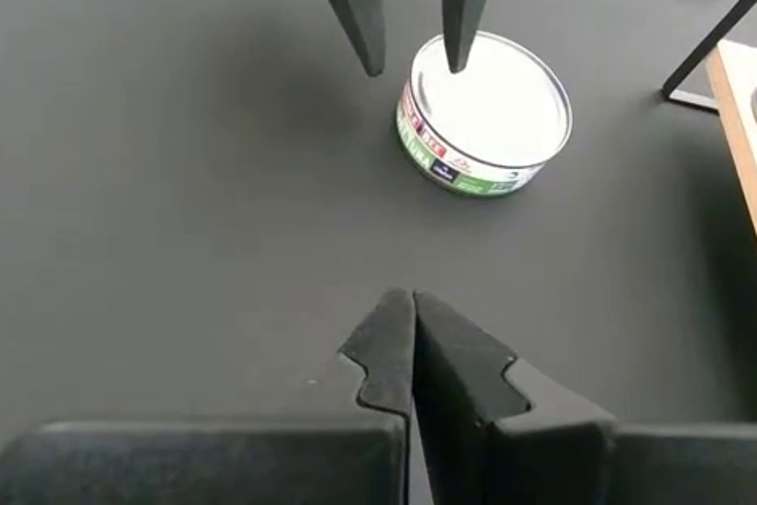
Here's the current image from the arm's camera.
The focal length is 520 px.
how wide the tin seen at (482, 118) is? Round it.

About 0.08 m.

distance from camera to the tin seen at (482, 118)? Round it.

About 0.24 m.

